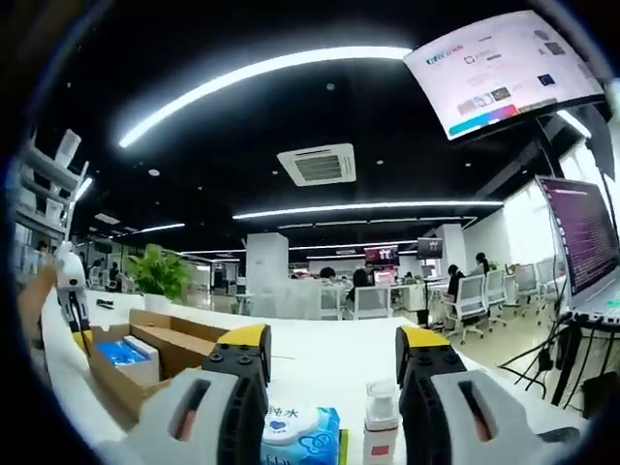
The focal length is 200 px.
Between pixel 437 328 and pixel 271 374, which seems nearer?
pixel 271 374

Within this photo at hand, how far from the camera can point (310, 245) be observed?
5.395 metres

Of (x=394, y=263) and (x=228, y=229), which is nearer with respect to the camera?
(x=394, y=263)

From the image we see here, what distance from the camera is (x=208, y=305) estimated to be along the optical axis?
15.279ft

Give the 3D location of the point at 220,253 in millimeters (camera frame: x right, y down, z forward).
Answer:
(-3054, 488, 5241)

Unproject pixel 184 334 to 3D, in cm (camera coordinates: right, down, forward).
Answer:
(-36.5, 25.1, 38.1)

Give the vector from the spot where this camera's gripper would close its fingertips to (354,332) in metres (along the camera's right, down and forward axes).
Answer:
(0.096, 0.339, 0.638)

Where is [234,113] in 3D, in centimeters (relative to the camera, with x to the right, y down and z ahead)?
(-105.7, -139.5, 184.7)

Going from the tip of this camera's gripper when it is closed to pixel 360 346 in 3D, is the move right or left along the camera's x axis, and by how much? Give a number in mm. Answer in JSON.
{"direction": "right", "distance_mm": 95}

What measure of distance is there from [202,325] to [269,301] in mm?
890

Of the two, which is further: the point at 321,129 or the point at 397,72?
the point at 321,129

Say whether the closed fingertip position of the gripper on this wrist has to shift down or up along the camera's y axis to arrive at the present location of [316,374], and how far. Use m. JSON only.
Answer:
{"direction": "down", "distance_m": 0.257}

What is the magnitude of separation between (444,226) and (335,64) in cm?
528.8

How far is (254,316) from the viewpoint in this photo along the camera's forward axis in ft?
4.063

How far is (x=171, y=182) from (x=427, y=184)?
4.741m

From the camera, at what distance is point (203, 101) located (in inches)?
61.48

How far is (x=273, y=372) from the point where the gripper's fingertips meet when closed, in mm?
391

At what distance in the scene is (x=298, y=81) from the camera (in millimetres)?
1569

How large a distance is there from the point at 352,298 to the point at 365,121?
229.9 centimetres

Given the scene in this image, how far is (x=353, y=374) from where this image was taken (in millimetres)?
378

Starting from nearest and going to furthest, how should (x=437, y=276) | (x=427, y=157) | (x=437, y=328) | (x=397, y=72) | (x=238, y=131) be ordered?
1. (x=397, y=72)
2. (x=238, y=131)
3. (x=427, y=157)
4. (x=437, y=328)
5. (x=437, y=276)

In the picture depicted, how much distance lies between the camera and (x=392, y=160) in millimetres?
2779

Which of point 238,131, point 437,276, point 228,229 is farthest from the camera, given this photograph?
point 228,229

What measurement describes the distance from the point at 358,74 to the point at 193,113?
6.180 feet

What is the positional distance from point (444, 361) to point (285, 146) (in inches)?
109.35

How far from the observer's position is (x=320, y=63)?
4.521 ft

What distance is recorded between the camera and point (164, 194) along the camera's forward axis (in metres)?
3.100
